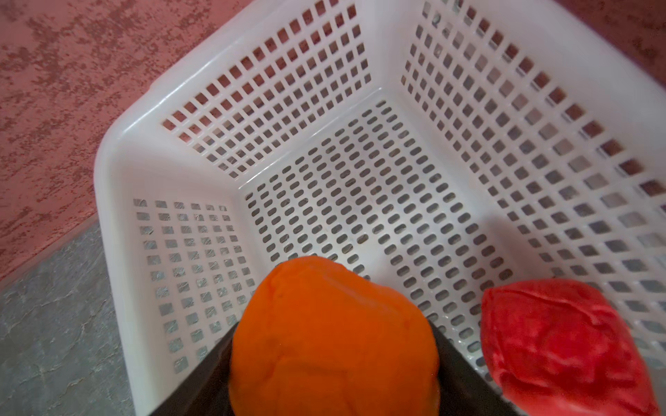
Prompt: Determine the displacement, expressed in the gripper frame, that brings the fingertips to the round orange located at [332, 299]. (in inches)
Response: 0.1 inches right, 1.2 inches up, 0.4 inches back

